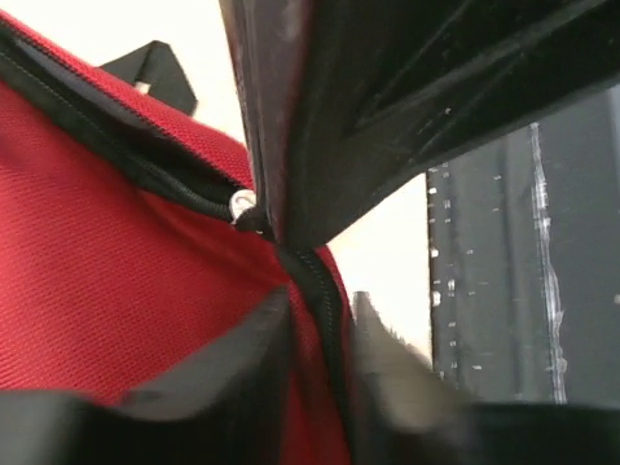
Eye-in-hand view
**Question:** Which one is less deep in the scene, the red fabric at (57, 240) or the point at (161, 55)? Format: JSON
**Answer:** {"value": "red fabric at (57, 240)"}

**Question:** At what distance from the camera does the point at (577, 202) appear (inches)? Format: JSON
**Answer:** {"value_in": 10.4}

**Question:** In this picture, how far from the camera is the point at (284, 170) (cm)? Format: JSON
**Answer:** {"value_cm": 7.5}

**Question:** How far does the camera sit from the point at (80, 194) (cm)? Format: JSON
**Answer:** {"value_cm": 13.5}

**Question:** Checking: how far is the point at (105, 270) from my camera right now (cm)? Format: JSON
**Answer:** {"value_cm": 12.9}

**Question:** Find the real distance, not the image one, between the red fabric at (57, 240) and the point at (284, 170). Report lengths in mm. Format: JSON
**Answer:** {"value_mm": 76}

